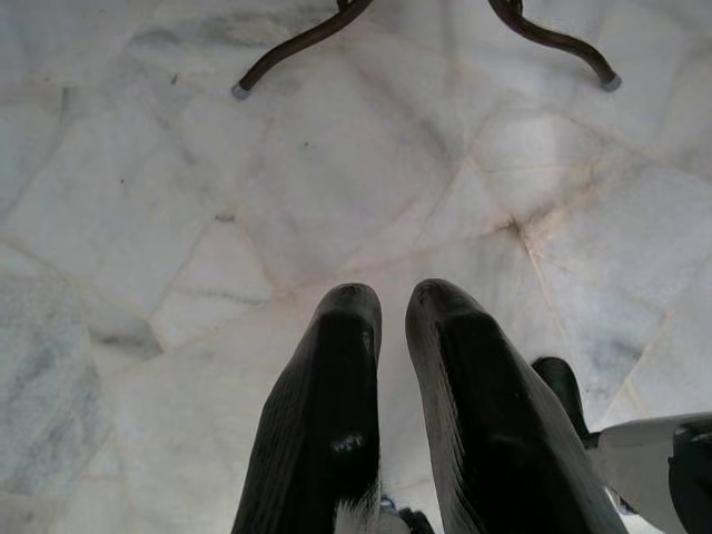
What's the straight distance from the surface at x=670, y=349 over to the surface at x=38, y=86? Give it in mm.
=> 1147
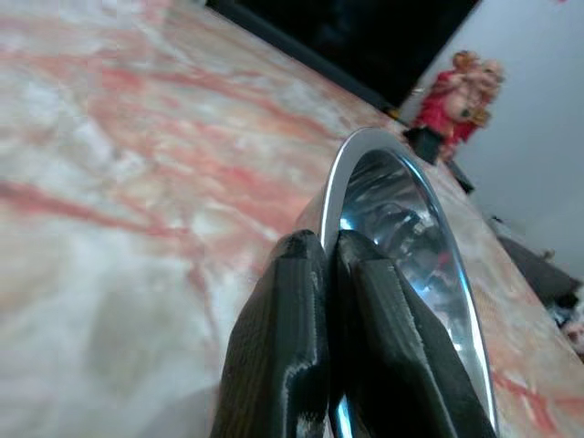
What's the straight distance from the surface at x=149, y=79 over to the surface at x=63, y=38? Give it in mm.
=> 89
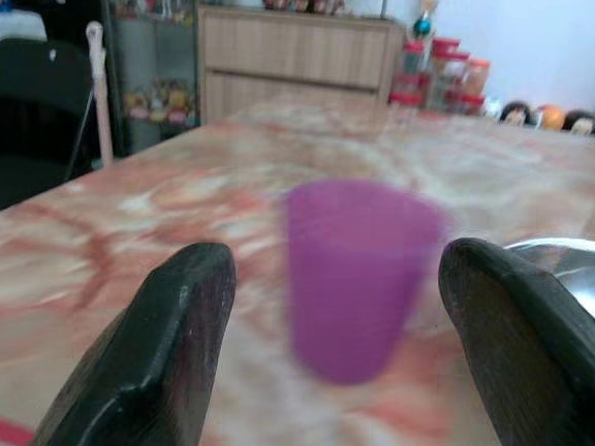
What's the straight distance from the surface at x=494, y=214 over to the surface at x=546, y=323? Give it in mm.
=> 349
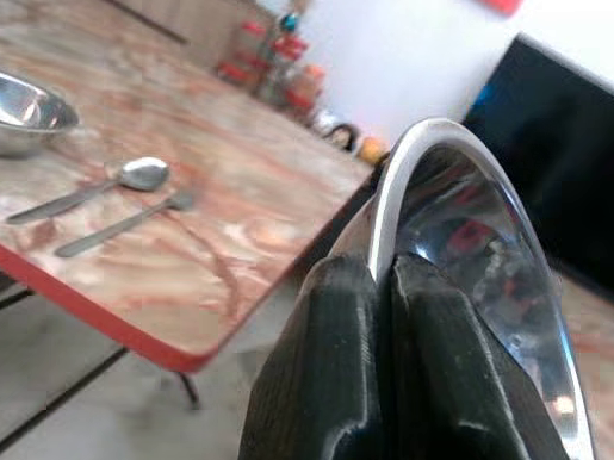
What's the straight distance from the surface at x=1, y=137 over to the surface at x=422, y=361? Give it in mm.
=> 397
